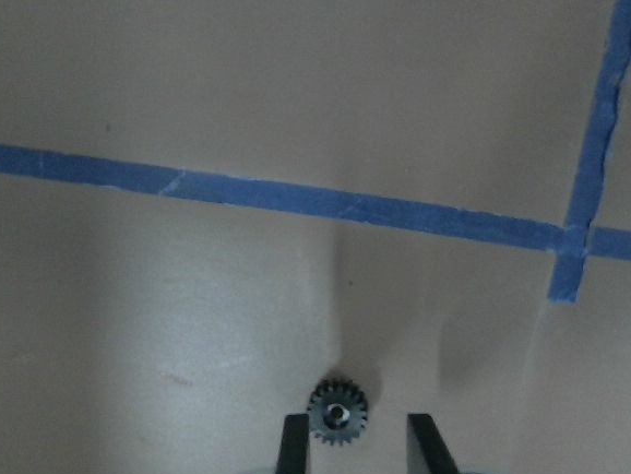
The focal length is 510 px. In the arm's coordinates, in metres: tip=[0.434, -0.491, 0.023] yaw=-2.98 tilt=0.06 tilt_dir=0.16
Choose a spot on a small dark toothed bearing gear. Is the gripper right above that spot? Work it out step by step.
Small dark toothed bearing gear: pixel (337, 406)
Going straight down, the gripper lands at: (356, 412)
Gap right in the picture ≈ -0.007 m
Gap up in the picture ≈ 0.002 m
Picture right, in the arm's axes = (cos(yaw), sin(yaw)) = (cos(-2.98), sin(-2.98)) = (-0.987, -0.161)
Picture up, in the arm's axes = (-sin(yaw), cos(yaw)) = (0.161, -0.987)
Move = gap right * picture right + gap up * picture up = -0.007 * (-0.987, -0.161) + 0.002 * (0.161, -0.987) = (0.007, -0.001) m
Goal = tip + move = (0.434, -0.491) + (0.007, -0.001) = (0.441, -0.492) m
Length of the move = sqrt(0.007^2 + (-0.001)^2) = 0.007 m
Lined up (within 0.02 m)? 0.007 < 0.02, so yes
